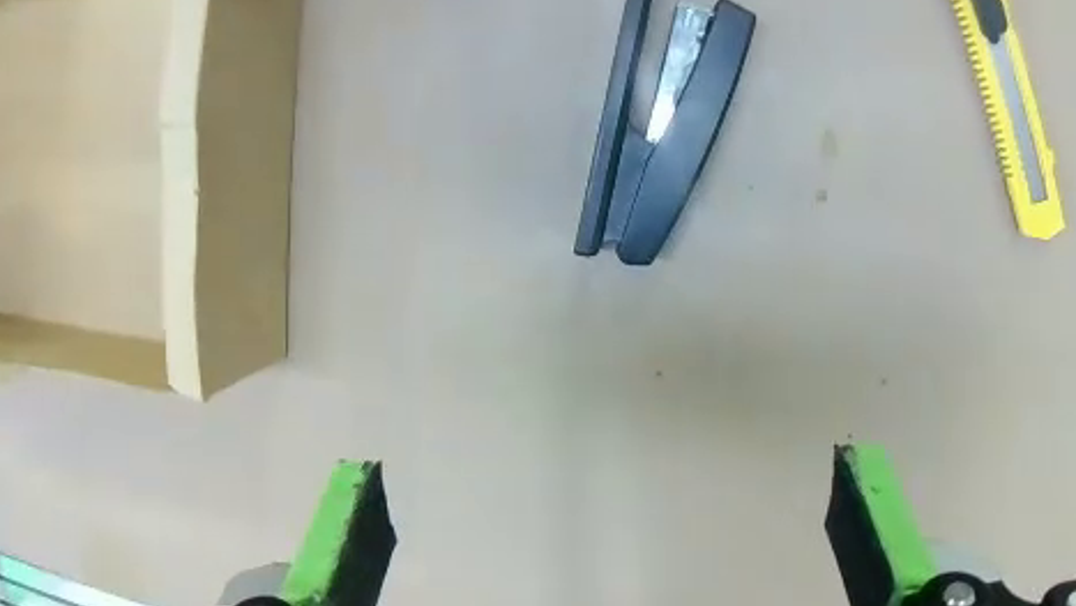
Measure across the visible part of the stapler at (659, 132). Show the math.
Actual size ≈ 10.9 cm
Opposite edges: (627, 264), (692, 4)
Size in the image = √((692 − 627)² + (264 − 4)²) = 268 px
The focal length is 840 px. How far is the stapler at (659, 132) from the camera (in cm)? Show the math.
Depth = focal length × actual size / size in the image = 840 × 10.9 / 268 = 34.2 cm
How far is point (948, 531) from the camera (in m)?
0.358
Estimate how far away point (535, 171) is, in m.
0.363
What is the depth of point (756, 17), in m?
0.322
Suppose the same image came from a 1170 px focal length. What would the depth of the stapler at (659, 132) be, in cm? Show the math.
Depth = focal length × actual size / size in the image = 1170 × 10.9 / 268 = 47.6 cm
